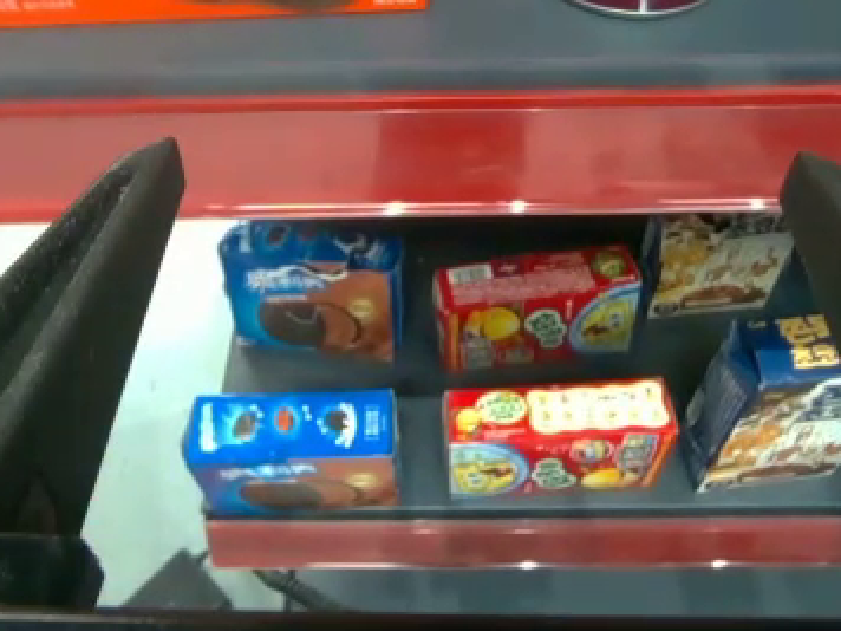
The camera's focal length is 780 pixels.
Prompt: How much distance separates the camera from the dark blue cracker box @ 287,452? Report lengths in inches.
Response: 18.8 in

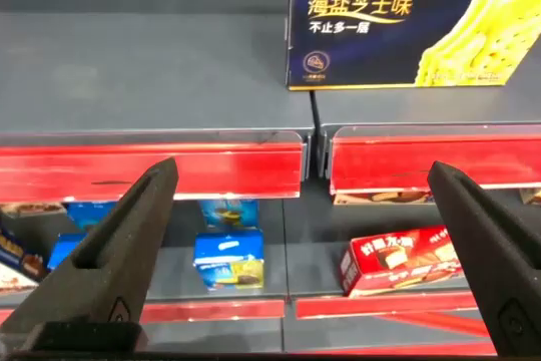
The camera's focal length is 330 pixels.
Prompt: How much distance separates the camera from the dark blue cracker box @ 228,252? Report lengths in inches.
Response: 17.6 in

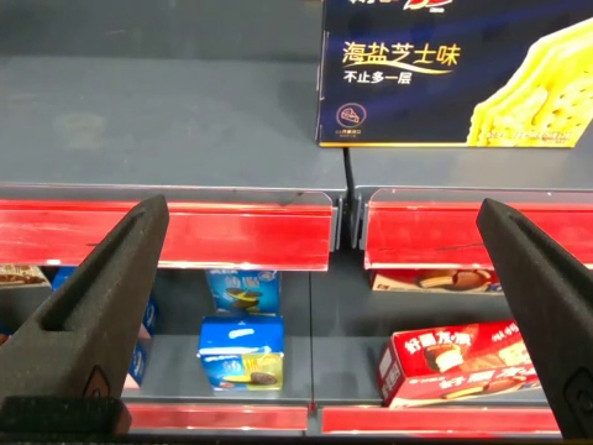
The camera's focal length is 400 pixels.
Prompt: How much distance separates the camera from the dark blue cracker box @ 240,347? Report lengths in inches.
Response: 17.5 in

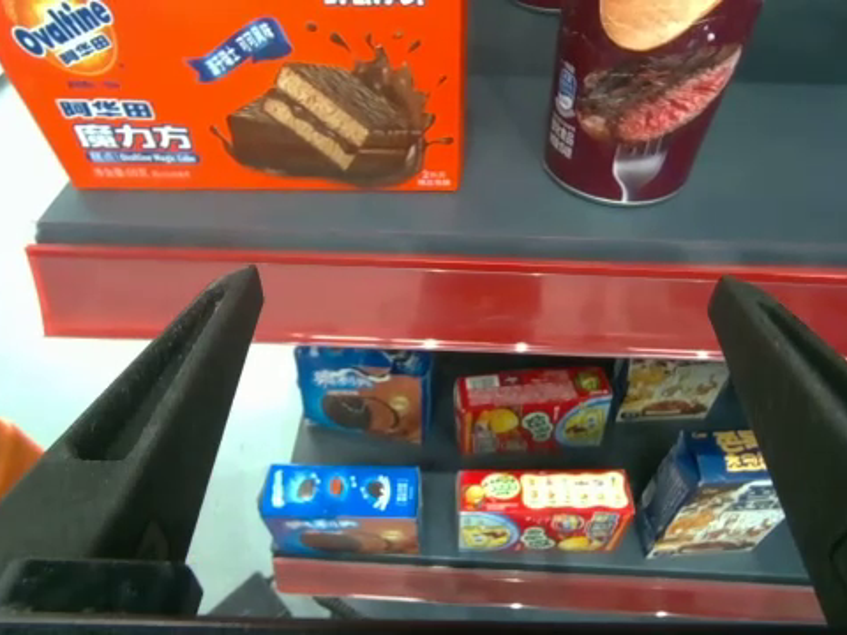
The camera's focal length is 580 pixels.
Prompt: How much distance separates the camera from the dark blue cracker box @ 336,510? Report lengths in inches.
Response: 18.6 in

